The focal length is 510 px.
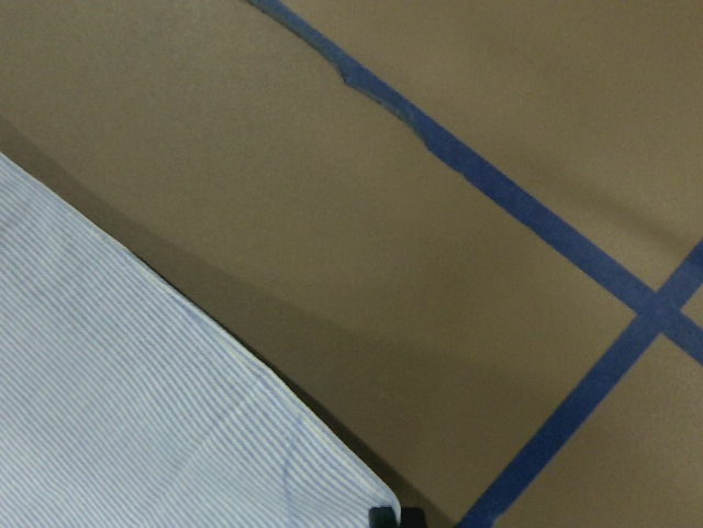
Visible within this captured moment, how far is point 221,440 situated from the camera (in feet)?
0.623

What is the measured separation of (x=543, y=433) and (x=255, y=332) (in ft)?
0.376

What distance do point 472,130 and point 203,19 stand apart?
117 millimetres

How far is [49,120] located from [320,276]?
133 millimetres

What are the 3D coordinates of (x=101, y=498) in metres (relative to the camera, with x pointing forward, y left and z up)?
(0.200, 0.099, -0.093)

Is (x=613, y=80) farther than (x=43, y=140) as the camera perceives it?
No

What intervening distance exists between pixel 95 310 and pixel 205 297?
0.045 metres

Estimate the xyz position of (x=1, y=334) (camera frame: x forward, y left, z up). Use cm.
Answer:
(21.0, 14.6, -3.0)

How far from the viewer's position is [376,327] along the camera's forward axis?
194 millimetres

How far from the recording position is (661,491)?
0.593 feet

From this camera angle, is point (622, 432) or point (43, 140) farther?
point (43, 140)

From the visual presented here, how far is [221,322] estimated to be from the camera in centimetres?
20.2

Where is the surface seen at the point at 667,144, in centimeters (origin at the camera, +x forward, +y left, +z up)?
(18.2, -11.3, 4.2)

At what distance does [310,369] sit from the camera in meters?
0.197

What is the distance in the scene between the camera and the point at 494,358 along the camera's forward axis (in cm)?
18.9

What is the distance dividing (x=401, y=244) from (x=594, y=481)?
11.1 cm

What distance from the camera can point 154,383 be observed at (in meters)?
0.198

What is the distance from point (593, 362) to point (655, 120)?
90mm

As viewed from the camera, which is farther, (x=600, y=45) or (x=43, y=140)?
(x=43, y=140)

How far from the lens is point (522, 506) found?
18.7cm

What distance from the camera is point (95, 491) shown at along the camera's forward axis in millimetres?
200
